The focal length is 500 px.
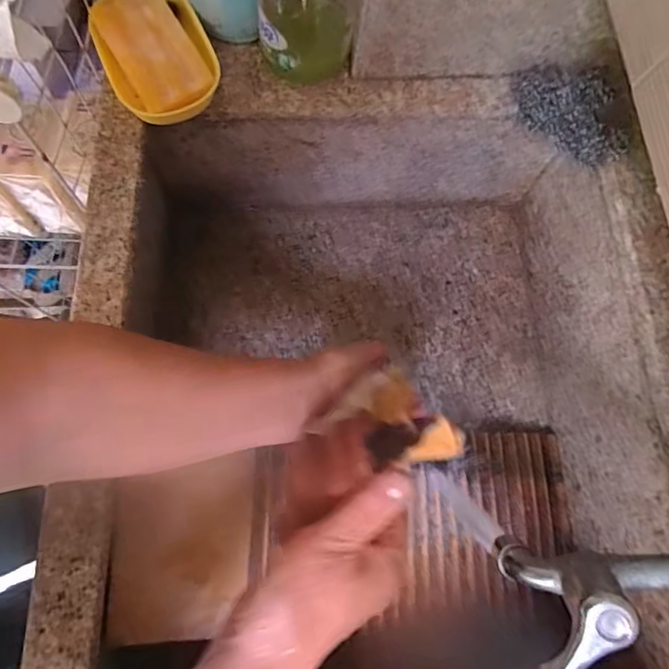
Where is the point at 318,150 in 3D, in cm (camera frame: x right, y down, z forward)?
(-2.0, -20.9, 53.7)

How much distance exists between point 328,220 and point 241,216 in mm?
118

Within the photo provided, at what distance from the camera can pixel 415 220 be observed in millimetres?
677

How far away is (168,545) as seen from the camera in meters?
0.44

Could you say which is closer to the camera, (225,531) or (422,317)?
(225,531)

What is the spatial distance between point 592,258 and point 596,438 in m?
0.18

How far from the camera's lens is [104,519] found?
1.154 feet

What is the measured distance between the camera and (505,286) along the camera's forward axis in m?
0.67

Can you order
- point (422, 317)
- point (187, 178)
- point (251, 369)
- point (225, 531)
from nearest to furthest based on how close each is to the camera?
1. point (251, 369)
2. point (225, 531)
3. point (187, 178)
4. point (422, 317)

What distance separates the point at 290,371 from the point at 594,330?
32.2 cm

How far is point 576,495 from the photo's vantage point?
0.58m

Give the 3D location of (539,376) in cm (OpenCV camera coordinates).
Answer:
(24.2, 4.5, 64.0)

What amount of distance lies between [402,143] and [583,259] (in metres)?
0.22

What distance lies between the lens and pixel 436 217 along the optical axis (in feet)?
2.23

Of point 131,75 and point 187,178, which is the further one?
point 187,178

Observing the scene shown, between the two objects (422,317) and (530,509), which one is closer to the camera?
(530,509)

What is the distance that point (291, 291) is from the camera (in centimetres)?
63.4

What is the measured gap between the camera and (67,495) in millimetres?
348

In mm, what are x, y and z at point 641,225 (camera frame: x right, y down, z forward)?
(260, -98, 452)

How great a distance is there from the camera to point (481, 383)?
0.63 m

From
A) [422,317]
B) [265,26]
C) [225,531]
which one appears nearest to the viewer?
[265,26]

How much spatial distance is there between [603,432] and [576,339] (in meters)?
0.10

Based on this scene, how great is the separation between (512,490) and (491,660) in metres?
0.16
